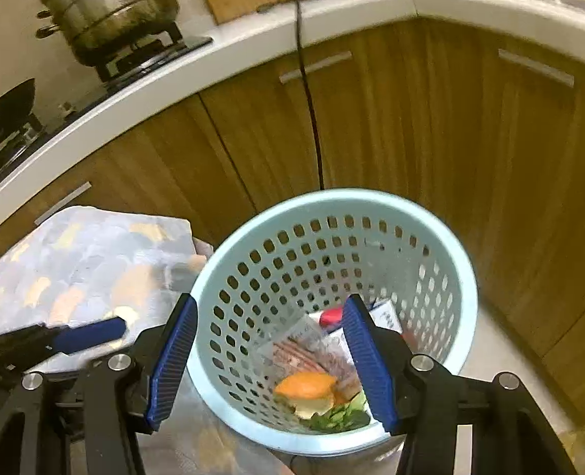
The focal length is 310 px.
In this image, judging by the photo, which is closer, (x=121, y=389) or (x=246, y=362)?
(x=121, y=389)

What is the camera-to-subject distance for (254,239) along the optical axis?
0.362 m

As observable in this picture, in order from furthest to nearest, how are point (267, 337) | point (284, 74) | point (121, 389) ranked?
point (284, 74)
point (267, 337)
point (121, 389)

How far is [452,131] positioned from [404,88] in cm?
14.2

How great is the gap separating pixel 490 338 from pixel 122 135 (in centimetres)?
103.9

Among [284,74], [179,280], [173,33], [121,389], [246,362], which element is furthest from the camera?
[173,33]

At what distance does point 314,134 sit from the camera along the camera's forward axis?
1.689 feet

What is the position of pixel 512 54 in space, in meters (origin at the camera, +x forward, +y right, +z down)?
(0.335, 0.351, -0.279)

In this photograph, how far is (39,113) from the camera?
738 mm

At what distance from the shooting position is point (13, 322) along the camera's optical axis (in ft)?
0.906

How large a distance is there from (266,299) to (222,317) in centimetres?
8.4

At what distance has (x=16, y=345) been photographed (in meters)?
0.130

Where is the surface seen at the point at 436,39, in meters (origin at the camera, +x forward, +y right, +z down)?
(0.476, 0.290, -0.383)

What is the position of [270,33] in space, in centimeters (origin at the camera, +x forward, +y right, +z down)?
(40.9, -3.0, -31.4)

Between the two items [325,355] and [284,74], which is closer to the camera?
[325,355]

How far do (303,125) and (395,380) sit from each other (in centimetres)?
53.1

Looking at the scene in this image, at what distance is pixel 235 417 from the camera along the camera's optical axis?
0.210m

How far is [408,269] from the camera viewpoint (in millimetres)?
353

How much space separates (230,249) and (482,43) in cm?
52.0

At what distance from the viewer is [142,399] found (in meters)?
0.064

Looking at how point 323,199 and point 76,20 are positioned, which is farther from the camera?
point 76,20

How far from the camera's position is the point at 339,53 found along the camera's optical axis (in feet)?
1.577

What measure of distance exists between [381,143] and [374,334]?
2.031 feet
